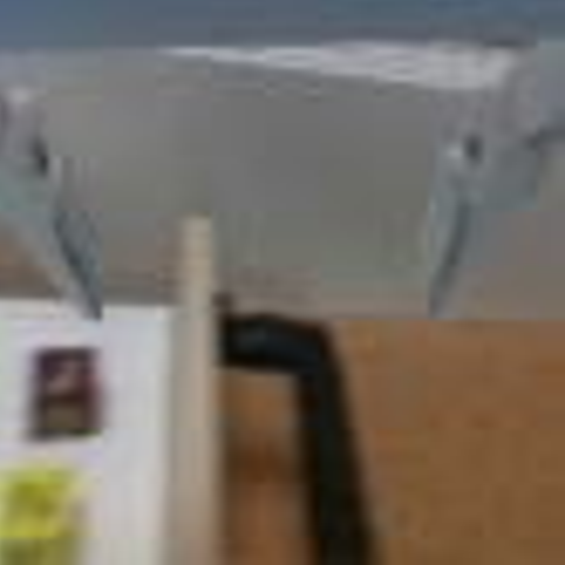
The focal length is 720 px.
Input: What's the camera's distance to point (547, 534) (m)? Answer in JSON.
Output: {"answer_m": 0.548}
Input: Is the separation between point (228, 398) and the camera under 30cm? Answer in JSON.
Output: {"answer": false}
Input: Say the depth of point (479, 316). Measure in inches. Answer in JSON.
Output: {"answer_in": 27.5}
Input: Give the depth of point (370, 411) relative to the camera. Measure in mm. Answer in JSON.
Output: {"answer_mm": 596}
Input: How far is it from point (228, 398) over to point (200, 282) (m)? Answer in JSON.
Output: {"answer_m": 0.184}
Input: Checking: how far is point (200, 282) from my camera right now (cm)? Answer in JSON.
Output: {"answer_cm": 41.1}
